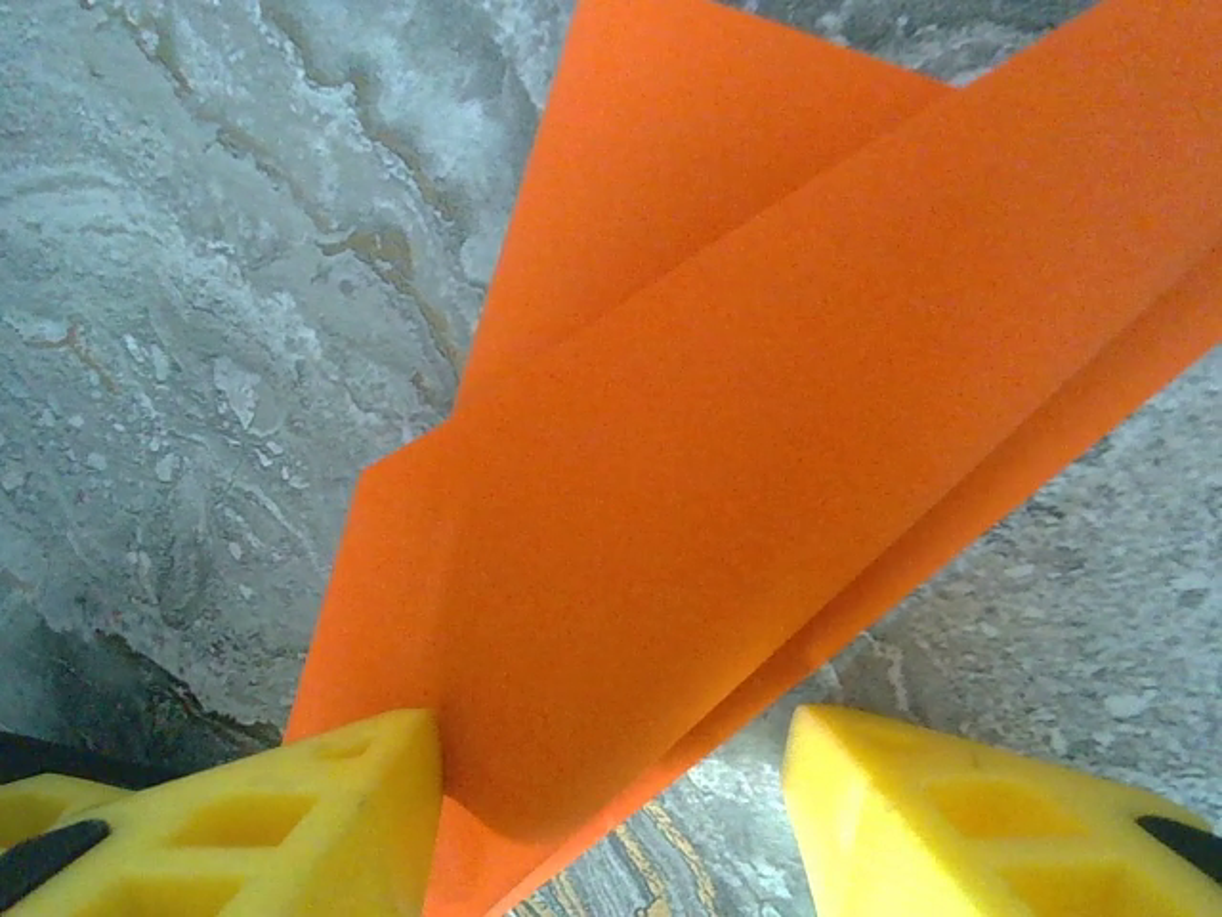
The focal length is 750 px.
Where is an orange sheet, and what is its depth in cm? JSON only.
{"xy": [969, 344], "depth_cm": 7.5}
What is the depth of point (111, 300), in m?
0.12
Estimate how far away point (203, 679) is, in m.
0.13
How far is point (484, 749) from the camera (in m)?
0.10
